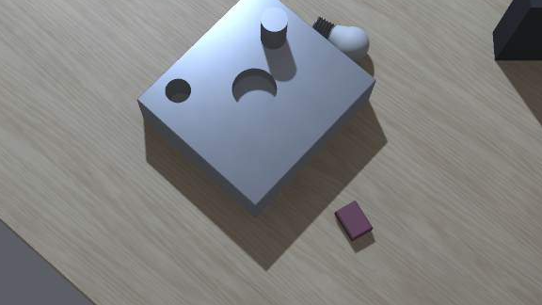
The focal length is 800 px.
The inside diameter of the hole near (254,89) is 36 mm.
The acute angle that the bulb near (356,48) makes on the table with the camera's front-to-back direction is 64 deg.
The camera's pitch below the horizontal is 71 deg.
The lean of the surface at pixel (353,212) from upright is 90 deg.
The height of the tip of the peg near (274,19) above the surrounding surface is 31 mm.
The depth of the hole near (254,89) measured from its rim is 14 mm.
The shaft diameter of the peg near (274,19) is 21 mm.
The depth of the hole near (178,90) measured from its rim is 29 mm.
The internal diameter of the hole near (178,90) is 21 mm.
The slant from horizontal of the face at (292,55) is 0 deg.
